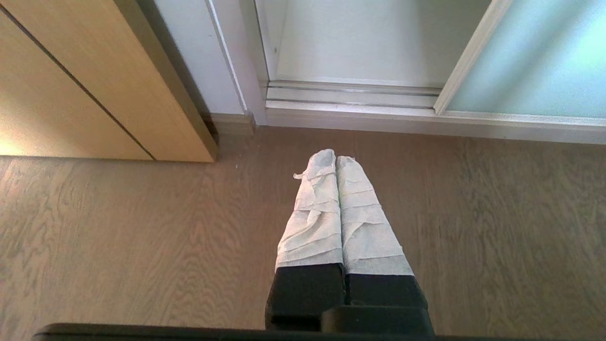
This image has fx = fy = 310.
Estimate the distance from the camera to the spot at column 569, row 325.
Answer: 644 mm.
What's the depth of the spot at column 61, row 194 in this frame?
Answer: 794 mm.
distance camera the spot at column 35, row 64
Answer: 485 mm.
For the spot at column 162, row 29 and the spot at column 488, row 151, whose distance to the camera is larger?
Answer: The spot at column 488, row 151.
